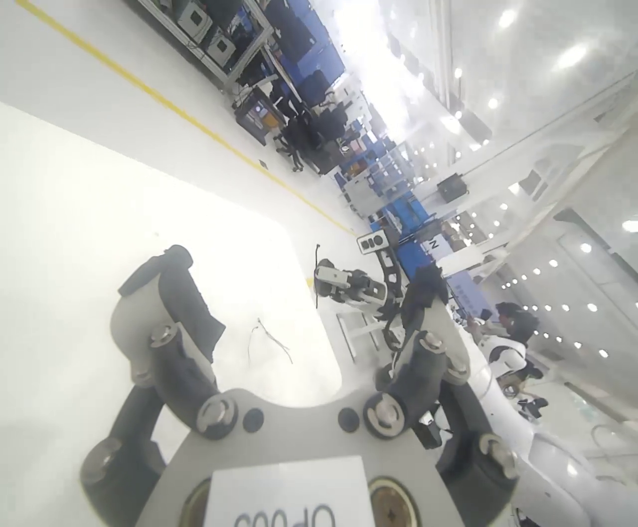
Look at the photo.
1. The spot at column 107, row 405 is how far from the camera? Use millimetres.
259 millimetres
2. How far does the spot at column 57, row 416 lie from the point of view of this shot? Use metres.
0.228 metres
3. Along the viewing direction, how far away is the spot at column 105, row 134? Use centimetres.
125.0 centimetres
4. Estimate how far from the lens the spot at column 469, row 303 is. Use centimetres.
530.0 centimetres
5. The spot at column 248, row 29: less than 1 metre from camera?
no
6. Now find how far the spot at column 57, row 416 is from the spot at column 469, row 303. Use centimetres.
660.0 centimetres
